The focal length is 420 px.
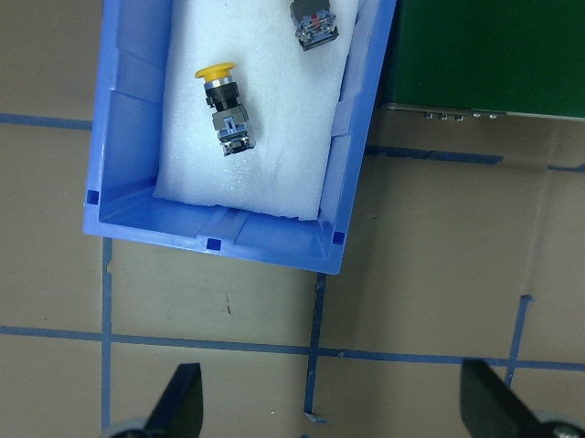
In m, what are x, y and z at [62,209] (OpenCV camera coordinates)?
(-0.249, -0.012, 0.454)

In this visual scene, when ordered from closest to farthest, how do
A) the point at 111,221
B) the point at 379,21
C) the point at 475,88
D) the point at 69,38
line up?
the point at 379,21 → the point at 111,221 → the point at 475,88 → the point at 69,38

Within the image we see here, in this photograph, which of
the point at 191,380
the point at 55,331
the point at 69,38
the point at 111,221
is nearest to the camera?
the point at 191,380

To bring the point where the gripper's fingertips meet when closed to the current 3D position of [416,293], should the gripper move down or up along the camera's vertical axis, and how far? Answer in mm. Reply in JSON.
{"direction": "down", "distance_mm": 26}

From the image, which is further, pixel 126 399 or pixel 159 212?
pixel 126 399

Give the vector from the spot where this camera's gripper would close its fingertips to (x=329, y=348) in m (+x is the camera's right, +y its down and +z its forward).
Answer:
(0.028, 0.092, 0.336)

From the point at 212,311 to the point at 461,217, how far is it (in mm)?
299

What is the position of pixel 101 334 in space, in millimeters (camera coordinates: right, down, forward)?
(-221, 130, 483)

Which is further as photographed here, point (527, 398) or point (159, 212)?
point (527, 398)

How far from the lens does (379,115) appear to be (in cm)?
44.4

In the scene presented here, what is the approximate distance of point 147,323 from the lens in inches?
19.00

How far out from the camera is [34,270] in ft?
1.530

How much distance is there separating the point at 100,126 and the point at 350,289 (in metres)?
0.308

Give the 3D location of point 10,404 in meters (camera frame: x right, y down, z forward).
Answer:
(-0.335, 0.217, 0.496)

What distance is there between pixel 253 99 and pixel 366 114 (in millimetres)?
134

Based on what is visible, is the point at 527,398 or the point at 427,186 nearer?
the point at 427,186

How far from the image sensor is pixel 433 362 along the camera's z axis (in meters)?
0.504

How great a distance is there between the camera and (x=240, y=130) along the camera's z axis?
1.227ft

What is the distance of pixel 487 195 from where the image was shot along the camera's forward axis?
467mm

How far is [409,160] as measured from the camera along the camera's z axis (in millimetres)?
456

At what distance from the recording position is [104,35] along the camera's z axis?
0.295 m

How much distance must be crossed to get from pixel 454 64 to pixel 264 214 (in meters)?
0.224

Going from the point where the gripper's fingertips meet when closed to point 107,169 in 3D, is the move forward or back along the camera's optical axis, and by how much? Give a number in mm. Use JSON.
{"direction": "forward", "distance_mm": 161}

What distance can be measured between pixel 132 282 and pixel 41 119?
194 millimetres

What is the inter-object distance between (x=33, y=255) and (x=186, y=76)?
26.2 cm

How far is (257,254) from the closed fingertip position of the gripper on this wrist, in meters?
0.178

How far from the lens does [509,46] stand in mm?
371
